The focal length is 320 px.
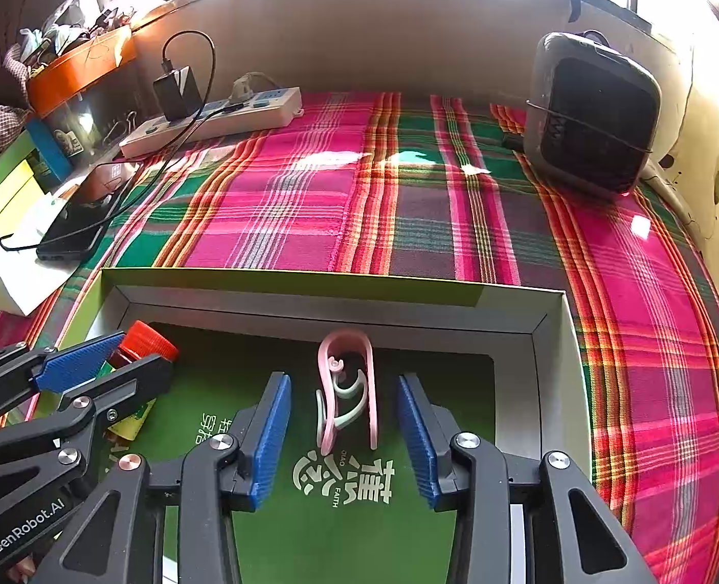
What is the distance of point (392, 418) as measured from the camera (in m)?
0.121

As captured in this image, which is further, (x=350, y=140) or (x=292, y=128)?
(x=292, y=128)

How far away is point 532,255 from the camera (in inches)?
6.83

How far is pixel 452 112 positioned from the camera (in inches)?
12.12

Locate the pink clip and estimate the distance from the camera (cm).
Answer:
(348,394), 11.6 cm

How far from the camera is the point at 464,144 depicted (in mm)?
258

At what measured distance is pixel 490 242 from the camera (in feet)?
0.593

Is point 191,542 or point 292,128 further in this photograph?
point 292,128

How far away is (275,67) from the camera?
37.1cm

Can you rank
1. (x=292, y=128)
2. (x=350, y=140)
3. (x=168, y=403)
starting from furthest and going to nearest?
(x=292, y=128), (x=350, y=140), (x=168, y=403)

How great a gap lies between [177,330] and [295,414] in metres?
0.083

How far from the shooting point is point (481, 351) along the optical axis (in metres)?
0.135

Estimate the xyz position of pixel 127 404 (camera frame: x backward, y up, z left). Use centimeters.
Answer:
(-8.9, -4.2, 8.7)

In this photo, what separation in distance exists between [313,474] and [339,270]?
4.14 inches

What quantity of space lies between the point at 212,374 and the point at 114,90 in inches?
22.52

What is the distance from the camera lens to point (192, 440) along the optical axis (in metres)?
0.115

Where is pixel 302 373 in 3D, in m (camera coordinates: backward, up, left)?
(-0.134, -0.036, 0.025)

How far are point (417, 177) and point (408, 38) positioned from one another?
0.263 meters
